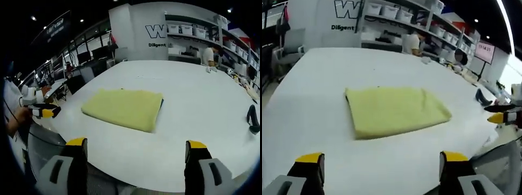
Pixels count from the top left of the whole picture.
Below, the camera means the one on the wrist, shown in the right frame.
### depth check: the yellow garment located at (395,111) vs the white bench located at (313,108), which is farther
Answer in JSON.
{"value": "yellow garment"}

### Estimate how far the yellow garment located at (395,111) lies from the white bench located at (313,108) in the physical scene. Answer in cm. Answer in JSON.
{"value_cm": 25.9}

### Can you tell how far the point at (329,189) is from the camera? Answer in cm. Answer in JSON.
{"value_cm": 13.3}

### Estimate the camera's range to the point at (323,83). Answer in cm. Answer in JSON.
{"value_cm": 39.6}

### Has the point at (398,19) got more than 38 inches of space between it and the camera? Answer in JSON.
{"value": true}

